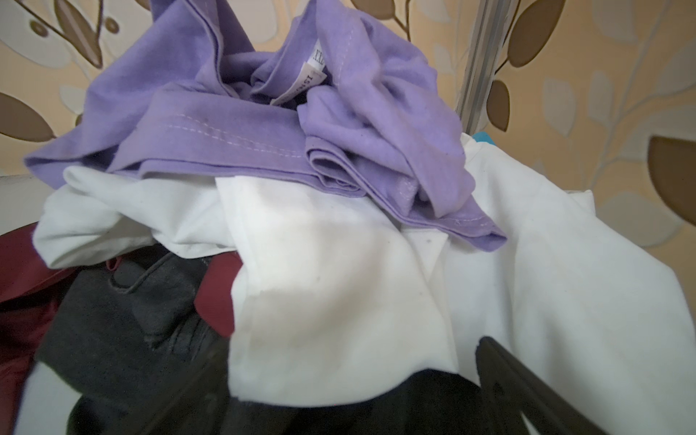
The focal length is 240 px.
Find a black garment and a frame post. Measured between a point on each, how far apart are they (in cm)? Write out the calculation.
Black garment: at (124, 320), depth ≈ 16.6 cm
Frame post: at (479, 75), depth ≈ 42.3 cm
Gap in the image plane ≈ 47.2 cm
Depth gap = 42.3 - 16.6 = 25.7 cm
Straight-line distance = √(gap in the image plane² + depth gap²) = √(47.2² + 25.7²) = 53.7 cm
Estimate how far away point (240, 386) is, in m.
0.09
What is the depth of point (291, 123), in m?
0.15
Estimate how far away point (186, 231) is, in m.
0.14
